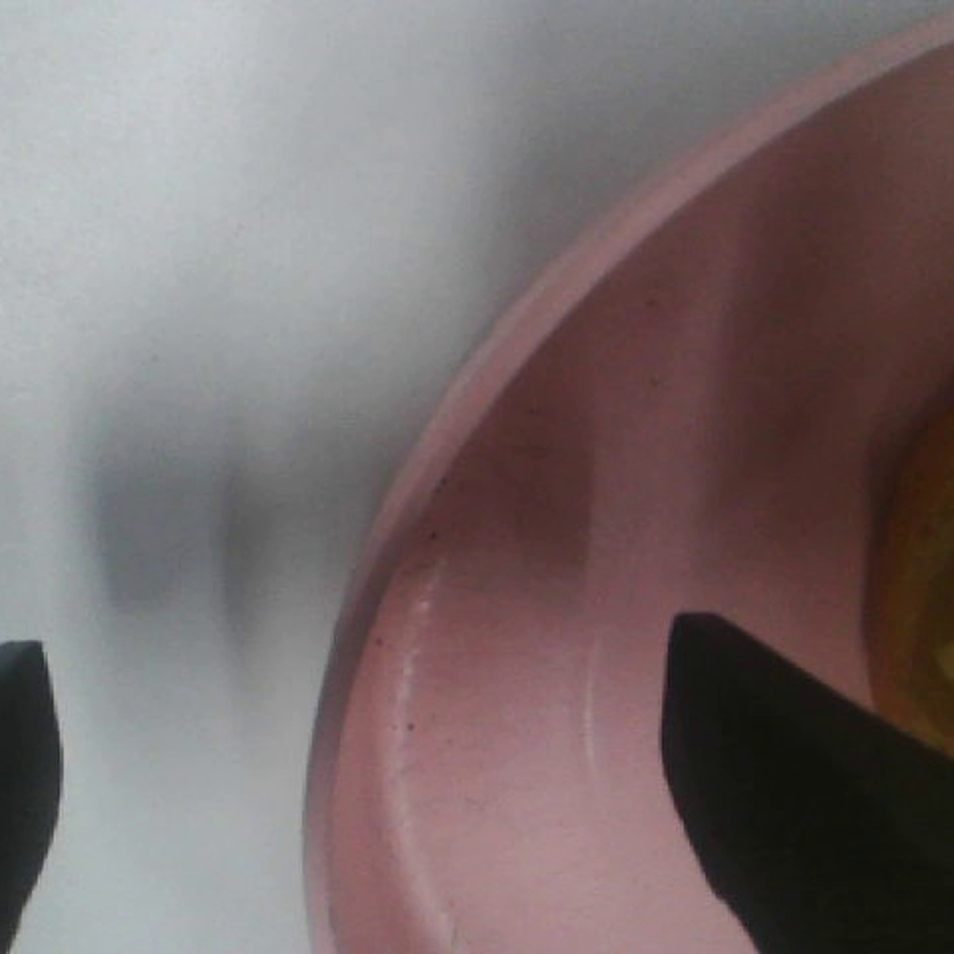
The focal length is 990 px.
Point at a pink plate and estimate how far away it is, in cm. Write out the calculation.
Location: (678, 432)
Edge pixels: (440, 410), (867, 551)
Apparent span = sqrt((867 - 440)^2 + (551 - 410)^2) = 450 px
True span ≈ 6.6 cm
Distance from the camera = focal length * true span / apparent span = 990 * 6.6 / 450 = 14.5 cm
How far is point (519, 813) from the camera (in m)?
0.153
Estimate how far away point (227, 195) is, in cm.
13.2
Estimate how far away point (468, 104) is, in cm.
12.8
